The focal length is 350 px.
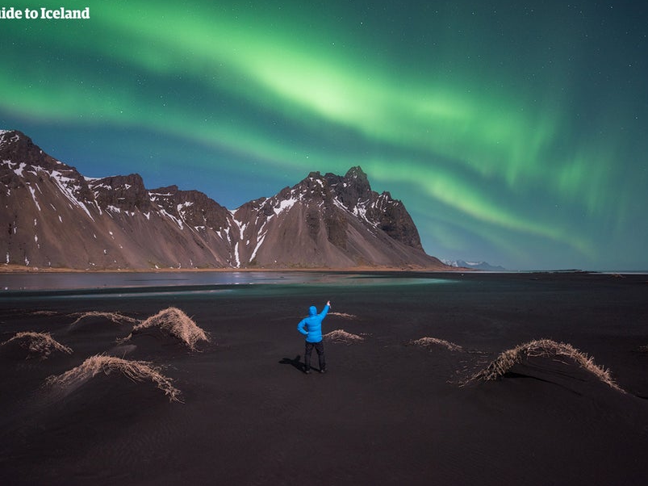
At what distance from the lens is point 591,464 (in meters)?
5.68

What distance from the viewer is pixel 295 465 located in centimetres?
551

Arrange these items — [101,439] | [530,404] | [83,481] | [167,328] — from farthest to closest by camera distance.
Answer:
[167,328] > [530,404] > [101,439] > [83,481]

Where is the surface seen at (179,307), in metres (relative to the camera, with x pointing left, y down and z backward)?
(11.71, 5.24, -28.38)

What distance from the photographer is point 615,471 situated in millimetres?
5475

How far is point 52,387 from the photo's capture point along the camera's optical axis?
8692mm

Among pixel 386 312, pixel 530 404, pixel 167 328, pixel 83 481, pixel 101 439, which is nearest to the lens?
pixel 83 481

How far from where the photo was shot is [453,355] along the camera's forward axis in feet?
42.6

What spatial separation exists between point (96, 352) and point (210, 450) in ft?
31.0

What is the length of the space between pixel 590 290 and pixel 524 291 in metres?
9.80

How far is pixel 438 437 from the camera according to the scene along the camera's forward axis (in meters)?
6.61

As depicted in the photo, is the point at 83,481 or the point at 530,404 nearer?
the point at 83,481

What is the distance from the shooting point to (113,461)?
18.3 feet

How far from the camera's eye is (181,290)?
4652 centimetres

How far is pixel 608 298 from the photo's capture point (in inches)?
1504

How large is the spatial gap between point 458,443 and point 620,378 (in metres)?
7.54

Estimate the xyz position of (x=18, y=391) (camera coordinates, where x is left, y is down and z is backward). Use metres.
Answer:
(7.65, 3.73, -8.70)

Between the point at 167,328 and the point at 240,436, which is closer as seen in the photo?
the point at 240,436

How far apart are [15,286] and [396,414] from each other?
59.0 m

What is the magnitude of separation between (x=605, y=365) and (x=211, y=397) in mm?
12546

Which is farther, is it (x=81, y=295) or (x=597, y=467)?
(x=81, y=295)

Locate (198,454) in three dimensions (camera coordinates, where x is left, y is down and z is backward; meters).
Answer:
(2.09, 3.52, -5.86)

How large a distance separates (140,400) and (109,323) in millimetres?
12517
